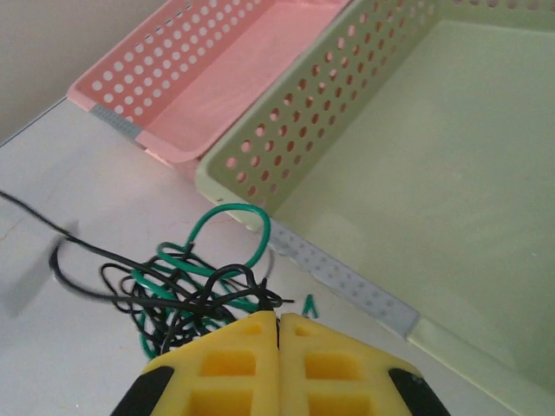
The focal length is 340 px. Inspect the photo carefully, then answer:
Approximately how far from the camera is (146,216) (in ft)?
1.036

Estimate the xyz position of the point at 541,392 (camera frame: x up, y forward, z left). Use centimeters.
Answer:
(-5.4, 10.0, -7.8)

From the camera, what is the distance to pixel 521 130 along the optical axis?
0.761 feet

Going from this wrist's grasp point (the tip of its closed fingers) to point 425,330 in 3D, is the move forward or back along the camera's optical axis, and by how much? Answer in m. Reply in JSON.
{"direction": "forward", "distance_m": 0.024}

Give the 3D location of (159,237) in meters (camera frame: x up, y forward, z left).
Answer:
(-0.026, 0.297, 0.102)

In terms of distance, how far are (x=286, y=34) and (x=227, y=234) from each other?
0.852 feet

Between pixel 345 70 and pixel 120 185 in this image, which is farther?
pixel 120 185

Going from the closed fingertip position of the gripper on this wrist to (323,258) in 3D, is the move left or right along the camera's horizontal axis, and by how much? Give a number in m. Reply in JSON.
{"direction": "right", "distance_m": 0.019}

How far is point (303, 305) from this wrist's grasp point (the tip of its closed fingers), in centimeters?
13.2

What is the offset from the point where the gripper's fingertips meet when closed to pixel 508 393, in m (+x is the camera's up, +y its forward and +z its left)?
(-0.022, 0.008, -0.069)

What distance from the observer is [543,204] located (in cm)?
20.2

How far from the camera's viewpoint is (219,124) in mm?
347

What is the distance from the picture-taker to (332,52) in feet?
0.783

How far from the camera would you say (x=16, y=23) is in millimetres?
511

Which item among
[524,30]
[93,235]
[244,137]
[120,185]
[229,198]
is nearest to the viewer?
[229,198]

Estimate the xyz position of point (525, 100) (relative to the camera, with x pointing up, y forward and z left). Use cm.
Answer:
(7.8, 24.3, -18.0)

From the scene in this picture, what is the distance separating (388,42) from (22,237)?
0.412 m

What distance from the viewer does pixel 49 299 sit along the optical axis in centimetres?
30.1

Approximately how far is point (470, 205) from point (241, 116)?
0.157 meters

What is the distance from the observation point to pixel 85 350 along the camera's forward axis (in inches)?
10.20

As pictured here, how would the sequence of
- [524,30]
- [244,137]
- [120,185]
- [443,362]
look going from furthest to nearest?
[120,185] > [524,30] > [244,137] > [443,362]

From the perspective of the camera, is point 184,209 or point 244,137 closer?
point 244,137

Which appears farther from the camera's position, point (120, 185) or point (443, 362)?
point (120, 185)

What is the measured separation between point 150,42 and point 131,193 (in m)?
0.162

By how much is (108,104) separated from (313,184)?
235 millimetres

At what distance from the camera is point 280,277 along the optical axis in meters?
0.238

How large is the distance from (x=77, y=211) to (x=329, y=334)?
0.356 meters
